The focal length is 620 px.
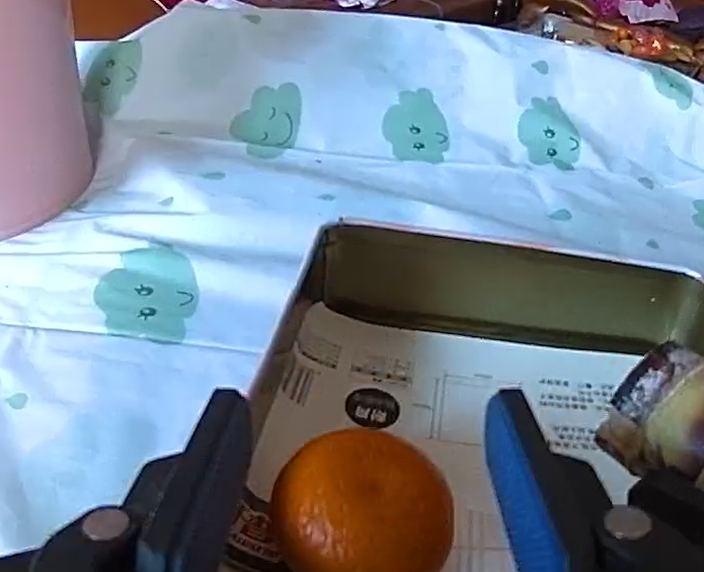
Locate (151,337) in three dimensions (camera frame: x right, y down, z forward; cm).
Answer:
(-7.7, 2.0, 22.8)

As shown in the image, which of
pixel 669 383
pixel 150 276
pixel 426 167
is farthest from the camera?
pixel 426 167

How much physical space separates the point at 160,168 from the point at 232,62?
111 millimetres

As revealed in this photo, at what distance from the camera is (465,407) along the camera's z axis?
0.704ft

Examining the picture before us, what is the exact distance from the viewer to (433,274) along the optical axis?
23.6cm

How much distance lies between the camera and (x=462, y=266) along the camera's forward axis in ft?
0.757

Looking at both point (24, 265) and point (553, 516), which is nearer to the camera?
point (553, 516)

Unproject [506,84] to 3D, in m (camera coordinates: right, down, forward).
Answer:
(0.108, -0.140, 0.407)

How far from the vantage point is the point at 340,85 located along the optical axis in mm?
395

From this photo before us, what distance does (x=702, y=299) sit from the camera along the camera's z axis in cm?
20.5

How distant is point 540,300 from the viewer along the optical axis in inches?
9.21

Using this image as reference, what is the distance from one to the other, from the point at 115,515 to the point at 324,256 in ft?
0.500

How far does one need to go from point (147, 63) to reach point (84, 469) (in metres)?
0.297

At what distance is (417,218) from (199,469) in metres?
0.226

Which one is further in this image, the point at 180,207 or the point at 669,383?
the point at 180,207

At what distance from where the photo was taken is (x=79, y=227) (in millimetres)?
284

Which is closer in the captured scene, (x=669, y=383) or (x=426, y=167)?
(x=669, y=383)

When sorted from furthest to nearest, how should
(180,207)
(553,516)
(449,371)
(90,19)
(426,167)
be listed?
(90,19) > (426,167) > (180,207) > (449,371) > (553,516)

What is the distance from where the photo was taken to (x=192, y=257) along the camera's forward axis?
0.269 meters

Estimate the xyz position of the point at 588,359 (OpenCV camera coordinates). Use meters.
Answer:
(0.094, 0.030, 0.234)

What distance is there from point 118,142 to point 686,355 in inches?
13.05

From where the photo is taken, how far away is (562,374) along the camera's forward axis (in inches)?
9.00

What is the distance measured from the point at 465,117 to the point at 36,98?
0.888ft
